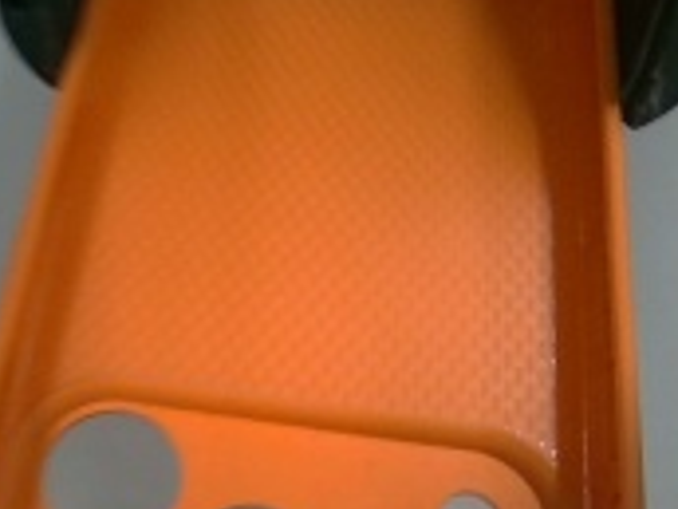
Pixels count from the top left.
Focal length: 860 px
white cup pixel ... not visible
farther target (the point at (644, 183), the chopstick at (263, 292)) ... not visible
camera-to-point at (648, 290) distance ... 235 mm
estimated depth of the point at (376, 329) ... 114 mm
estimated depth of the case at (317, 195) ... 124 mm
